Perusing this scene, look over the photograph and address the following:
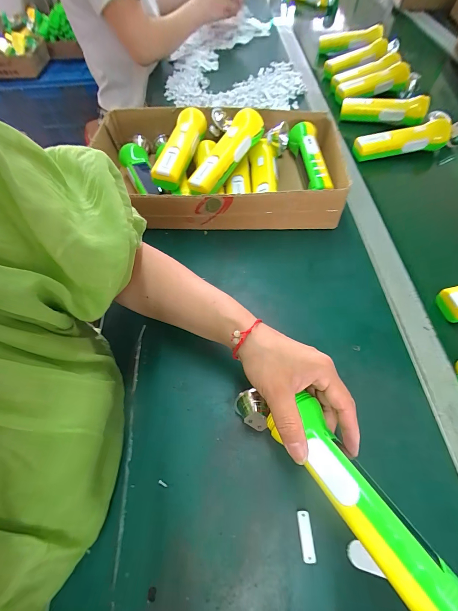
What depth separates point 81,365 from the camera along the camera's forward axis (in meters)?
0.242

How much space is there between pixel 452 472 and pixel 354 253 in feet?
0.938

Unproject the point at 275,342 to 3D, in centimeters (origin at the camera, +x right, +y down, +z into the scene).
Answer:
(4.1, 3.3, 24.6)

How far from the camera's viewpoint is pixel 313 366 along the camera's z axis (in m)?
0.238

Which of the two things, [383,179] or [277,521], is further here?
[383,179]

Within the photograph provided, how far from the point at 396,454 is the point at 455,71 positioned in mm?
1167

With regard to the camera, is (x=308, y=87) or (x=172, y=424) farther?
(x=308, y=87)

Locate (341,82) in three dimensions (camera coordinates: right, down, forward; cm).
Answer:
(28.1, -55.8, 69.2)

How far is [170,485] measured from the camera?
0.944ft

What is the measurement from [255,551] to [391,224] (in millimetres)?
709

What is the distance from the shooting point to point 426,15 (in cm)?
113.0

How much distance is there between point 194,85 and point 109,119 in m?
0.349

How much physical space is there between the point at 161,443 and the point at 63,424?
0.431ft

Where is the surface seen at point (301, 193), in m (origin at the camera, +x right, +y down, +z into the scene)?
(0.103, -0.159, 0.391)

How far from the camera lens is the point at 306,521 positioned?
0.262m

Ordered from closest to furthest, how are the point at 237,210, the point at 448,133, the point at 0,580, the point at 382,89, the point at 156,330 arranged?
the point at 0,580
the point at 156,330
the point at 237,210
the point at 448,133
the point at 382,89

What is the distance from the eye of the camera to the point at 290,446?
22.3 centimetres

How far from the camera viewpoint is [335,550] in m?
0.254

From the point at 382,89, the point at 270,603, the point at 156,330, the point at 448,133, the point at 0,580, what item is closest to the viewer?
the point at 0,580

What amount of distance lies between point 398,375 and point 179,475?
10.93 inches

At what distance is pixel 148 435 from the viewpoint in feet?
1.034

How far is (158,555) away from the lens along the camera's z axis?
10.31 inches
